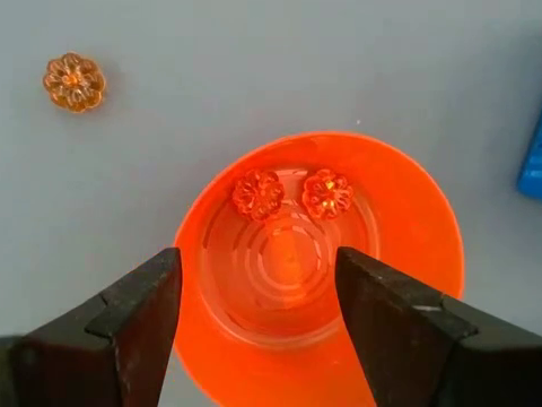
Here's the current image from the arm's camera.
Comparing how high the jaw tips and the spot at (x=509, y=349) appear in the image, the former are higher.
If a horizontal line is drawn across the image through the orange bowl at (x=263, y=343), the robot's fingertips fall above it.
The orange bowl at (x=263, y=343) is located 9 centimeters from the end effector's fingertips.
